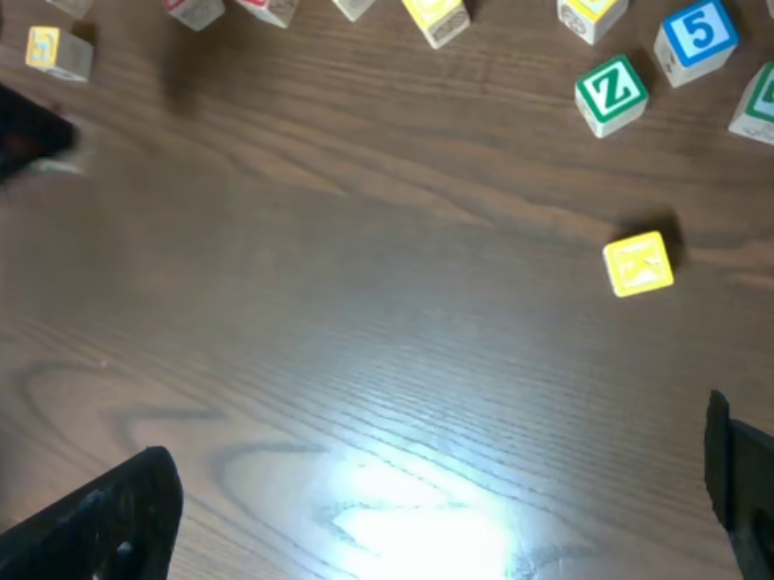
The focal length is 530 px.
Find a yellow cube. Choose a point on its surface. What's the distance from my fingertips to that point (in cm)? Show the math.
Where the fingertips would meet: pixel (427, 479), depth ≈ 9.5 cm
Yellow cube: pixel (636, 255), depth ≈ 28.7 cm
Ahead = object depth − fingertip depth = 28.7 − 9.5 = 19.2 cm
Right of the fingertips ≈ 11.4 cm
Down from the fingertips ≈ -5.3 cm
Total distance = √(ahead² + right² + down²) = √(19.2² + 11.4² + (-5.3)²) = 22.9 cm
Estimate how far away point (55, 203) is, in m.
0.439
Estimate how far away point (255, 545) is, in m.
0.391
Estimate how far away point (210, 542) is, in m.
0.402
